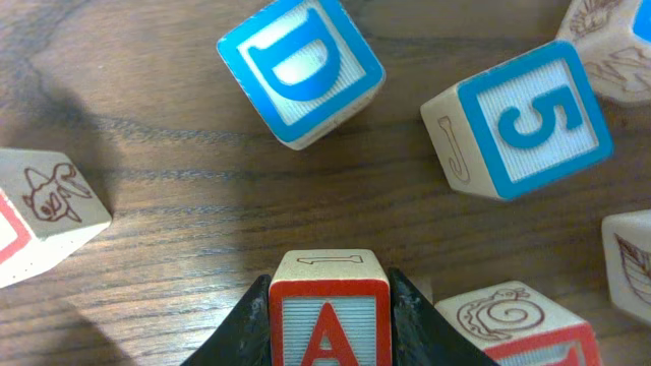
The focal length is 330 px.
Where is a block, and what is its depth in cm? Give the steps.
Location: (299, 57)
Endpoints: (251, 100), (357, 29)
Size in pixels = √((357 − 251)² + (100 − 29)²) = 128 px
Physical size ≈ 3.0 cm
Distance from the camera = focal length × physical size ÷ size in pixels = 330 × 3.0 ÷ 128 = 7.7 cm
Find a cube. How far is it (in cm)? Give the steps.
Location: (329, 290)
Endpoints: (270, 308), (390, 308)
Size in pixels = 390 − 270 = 120 px
Physical size ≈ 2.9 cm
Distance from the camera = focal length × physical size ÷ size in pixels = 330 × 2.9 ÷ 120 = 8.0 cm
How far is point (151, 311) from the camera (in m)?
0.112
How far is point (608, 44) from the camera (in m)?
0.083
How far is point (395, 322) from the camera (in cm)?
8.5
